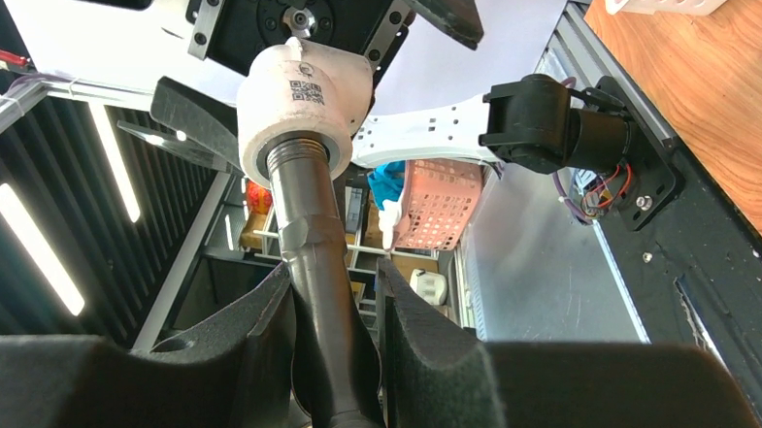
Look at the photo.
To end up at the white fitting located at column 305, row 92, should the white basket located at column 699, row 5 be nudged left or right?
Left
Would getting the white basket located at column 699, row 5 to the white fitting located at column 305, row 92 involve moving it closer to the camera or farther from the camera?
Closer
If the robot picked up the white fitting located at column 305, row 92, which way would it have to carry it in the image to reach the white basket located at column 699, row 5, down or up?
Up
